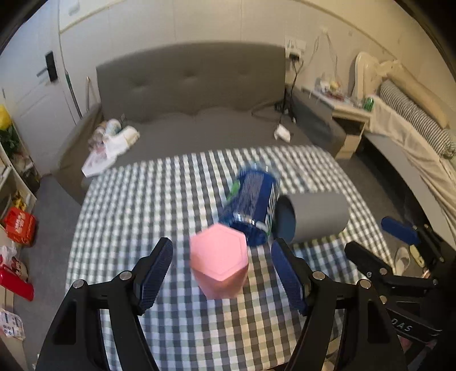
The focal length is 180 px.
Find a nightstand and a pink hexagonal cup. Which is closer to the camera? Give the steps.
Nightstand: pixel (352, 119), depth ≈ 84.3 cm
Pink hexagonal cup: pixel (219, 258), depth ≈ 13.6 cm
Compare the depths: 13.6 < 84.3
Answer: pink hexagonal cup
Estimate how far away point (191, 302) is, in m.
0.188
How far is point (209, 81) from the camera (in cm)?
84.4
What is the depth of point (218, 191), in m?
0.304
